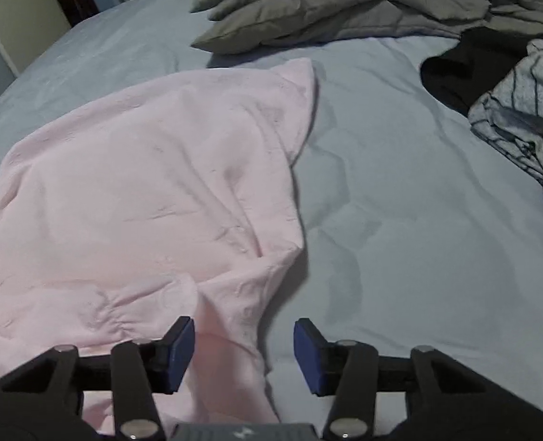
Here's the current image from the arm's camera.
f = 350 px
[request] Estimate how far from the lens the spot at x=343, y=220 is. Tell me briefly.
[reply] Its depth is about 30.3 cm.
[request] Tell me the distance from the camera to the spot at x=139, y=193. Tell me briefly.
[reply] The camera is 34.1 cm from the spot at x=139, y=193.
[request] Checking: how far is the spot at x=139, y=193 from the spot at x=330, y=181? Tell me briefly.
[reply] 18.7 cm
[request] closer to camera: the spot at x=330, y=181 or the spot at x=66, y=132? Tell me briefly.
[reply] The spot at x=330, y=181 is closest.
